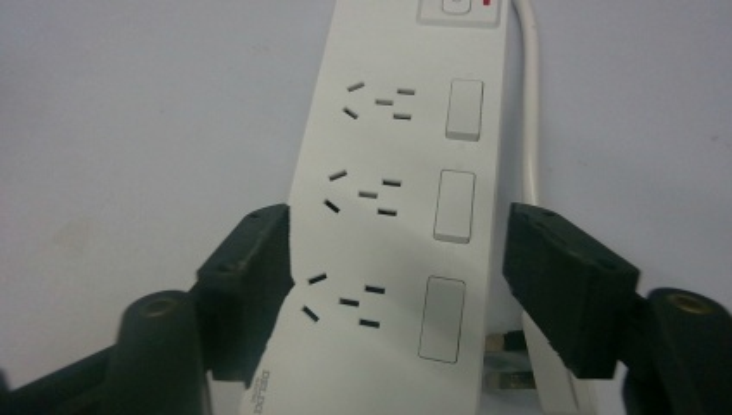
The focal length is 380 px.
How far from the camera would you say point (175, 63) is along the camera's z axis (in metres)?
0.22

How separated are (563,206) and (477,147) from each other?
0.05 meters

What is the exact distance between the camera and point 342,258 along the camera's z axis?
15.0cm

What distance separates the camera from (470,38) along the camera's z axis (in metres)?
0.17

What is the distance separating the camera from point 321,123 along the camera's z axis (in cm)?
17.0

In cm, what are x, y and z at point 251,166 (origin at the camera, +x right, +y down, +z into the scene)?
(-5.9, -2.1, 19.6)

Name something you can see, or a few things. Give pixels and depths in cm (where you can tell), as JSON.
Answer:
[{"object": "cord", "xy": [530, 130]}, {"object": "power strip", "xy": [389, 215], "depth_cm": 15.2}]

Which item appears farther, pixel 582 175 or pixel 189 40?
pixel 189 40

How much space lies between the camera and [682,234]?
159 mm

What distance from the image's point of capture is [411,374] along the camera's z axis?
0.438ft

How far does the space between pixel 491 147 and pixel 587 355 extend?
100 millimetres

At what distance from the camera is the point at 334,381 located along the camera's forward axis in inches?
5.37

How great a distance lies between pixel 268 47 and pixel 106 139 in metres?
0.11

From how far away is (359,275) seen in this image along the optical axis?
0.481 ft

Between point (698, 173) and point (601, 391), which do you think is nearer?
point (601, 391)

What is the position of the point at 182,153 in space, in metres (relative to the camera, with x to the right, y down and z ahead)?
(-0.100, -0.029, 0.204)

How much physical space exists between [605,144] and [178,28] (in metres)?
0.25
